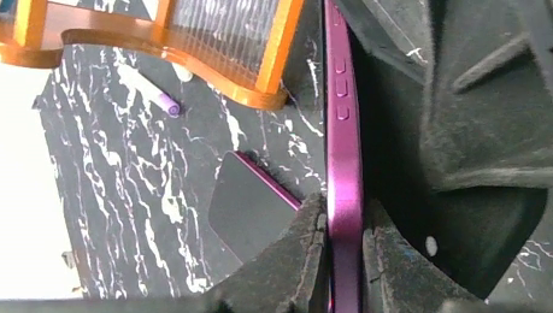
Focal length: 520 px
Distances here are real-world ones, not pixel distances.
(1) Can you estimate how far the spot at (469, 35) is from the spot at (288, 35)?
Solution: 9 inches
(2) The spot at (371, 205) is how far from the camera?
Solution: 5 inches
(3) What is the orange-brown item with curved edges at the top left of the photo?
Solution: It appears to be a wooden frame fitted with a mesh-like panel.
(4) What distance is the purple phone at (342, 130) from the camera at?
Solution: 5 inches
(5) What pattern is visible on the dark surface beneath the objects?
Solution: The surface has a marbled pattern of irregular white veins.
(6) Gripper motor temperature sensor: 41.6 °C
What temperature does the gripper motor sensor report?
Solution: 41.6 °C
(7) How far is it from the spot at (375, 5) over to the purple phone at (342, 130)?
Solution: 8 inches
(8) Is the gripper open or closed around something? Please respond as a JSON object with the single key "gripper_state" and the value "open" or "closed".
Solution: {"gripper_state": "closed"}
